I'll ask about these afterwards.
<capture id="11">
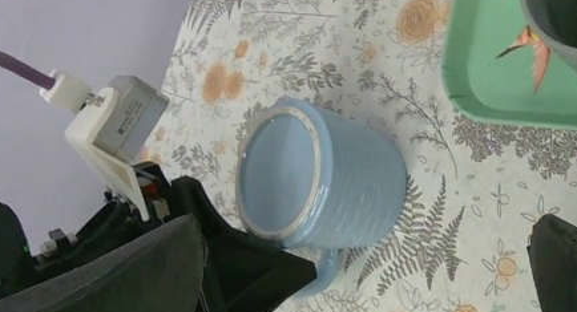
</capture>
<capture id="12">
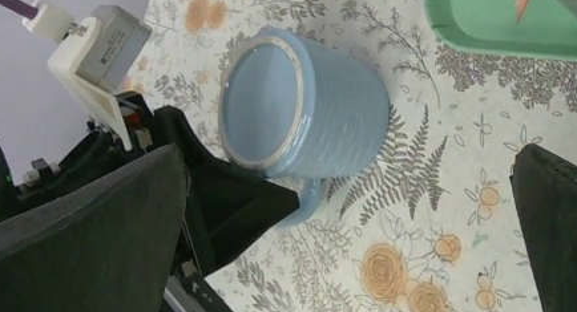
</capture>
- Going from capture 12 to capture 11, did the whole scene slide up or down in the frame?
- down
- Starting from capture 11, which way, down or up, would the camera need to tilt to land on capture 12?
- down
